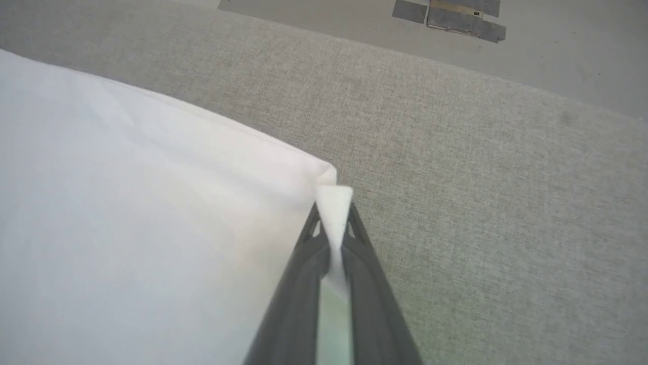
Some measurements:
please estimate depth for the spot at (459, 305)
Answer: 10.7 cm.
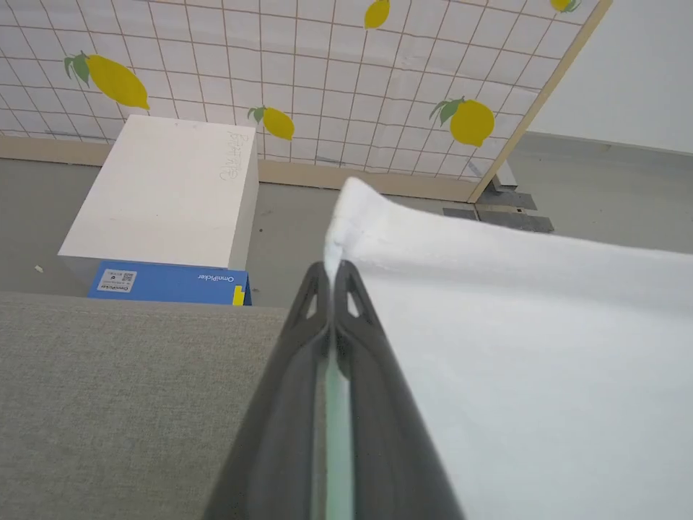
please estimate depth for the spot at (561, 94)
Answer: 80.5 cm.
